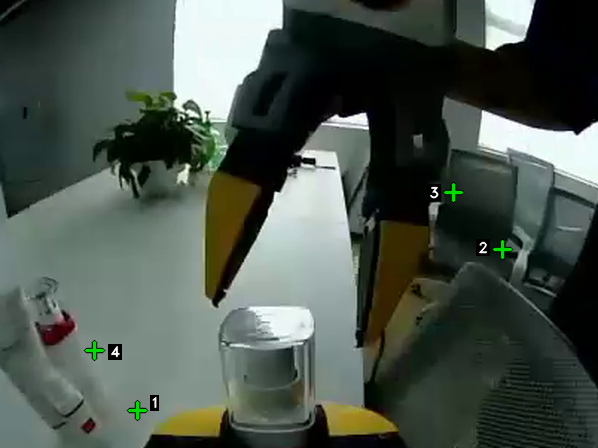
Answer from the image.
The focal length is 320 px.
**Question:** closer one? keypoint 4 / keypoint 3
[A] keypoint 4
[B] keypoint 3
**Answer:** A

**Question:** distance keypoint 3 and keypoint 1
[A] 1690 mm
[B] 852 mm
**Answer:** A

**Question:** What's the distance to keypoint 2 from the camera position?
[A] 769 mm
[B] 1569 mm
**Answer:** B

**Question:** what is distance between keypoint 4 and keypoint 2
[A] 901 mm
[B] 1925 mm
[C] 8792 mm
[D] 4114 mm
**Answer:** B

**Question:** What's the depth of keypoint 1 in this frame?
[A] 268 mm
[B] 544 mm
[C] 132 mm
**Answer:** A

